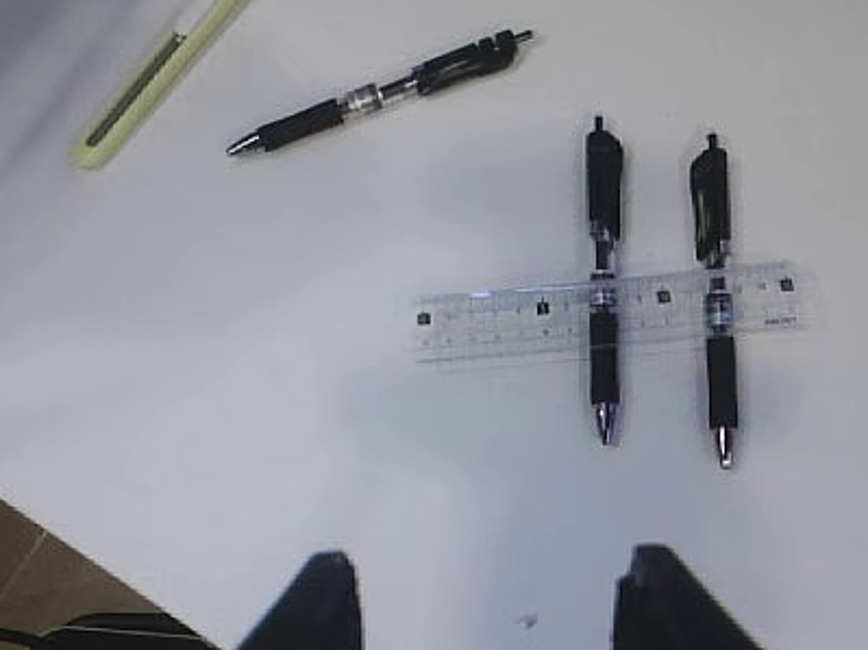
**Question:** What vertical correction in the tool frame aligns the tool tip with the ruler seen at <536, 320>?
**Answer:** Down by 3.9in

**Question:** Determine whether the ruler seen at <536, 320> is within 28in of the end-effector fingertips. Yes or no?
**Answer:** Yes

